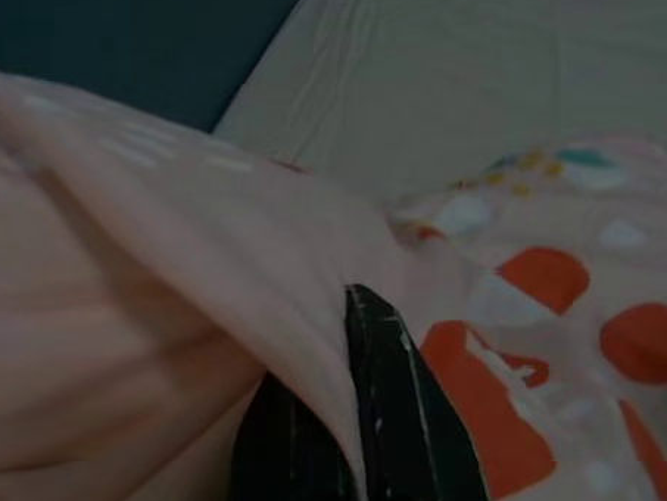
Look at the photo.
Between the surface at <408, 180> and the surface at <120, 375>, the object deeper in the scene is the surface at <408, 180>.
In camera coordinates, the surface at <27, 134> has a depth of 0.112 m.
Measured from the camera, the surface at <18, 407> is 0.105 m away.
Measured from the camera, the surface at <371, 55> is 0.760 m away.
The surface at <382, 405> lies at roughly 0.073 m from the camera.
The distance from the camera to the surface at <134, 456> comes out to 0.103 m.
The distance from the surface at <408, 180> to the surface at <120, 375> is 0.523 m.
